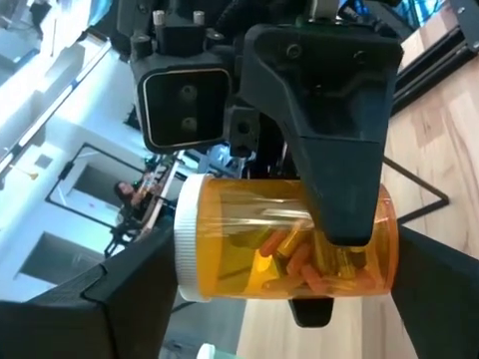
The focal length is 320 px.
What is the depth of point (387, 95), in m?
0.108
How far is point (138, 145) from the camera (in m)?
4.450
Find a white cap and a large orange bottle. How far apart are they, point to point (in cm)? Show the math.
White cap: pixel (186, 218), depth ~ 9.3 cm
Large orange bottle: pixel (256, 252), depth ~ 9.2 cm
Offset in the image plane ~ 2.2 cm
Depth offset = 9.3 - 9.2 = 0.1 cm
Distance = sqrt(offset in the image plane**2 + depth offset**2) = sqrt(2.2**2 + 0.1**2) = 2.2 cm
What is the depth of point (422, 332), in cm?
8.1
